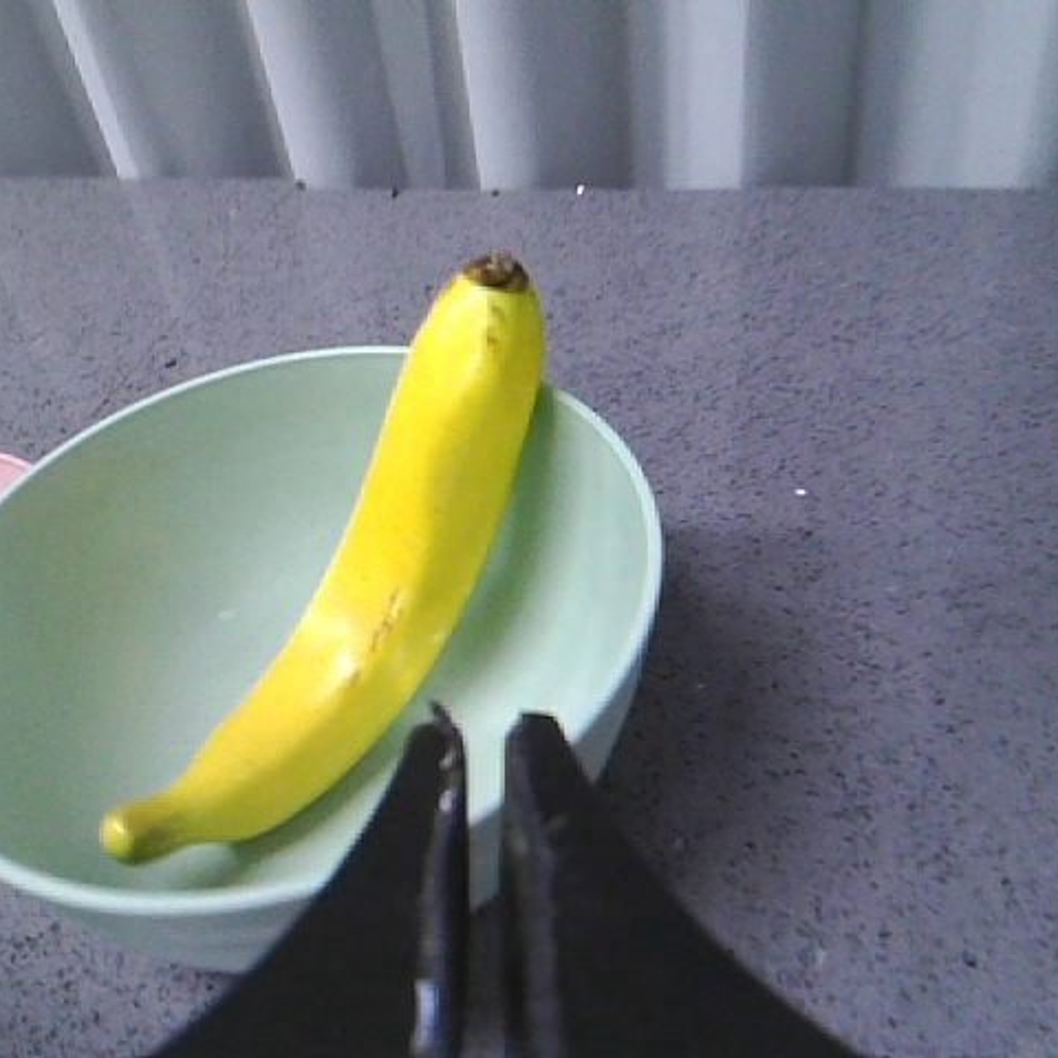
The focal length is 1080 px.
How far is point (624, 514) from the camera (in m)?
0.287
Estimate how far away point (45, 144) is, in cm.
77.5
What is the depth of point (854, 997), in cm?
26.8
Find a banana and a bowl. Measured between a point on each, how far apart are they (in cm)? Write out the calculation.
Banana: at (386, 607), depth ≈ 31.5 cm
Bowl: at (122, 596), depth ≈ 35.2 cm
Offset in the image plane ≈ 8.8 cm
Depth offset = 35.2 - 31.5 = 3.7 cm
Straight-line distance = √(offset in the image plane² + depth offset²) = √(8.8² + 3.7²) = 9.5 cm
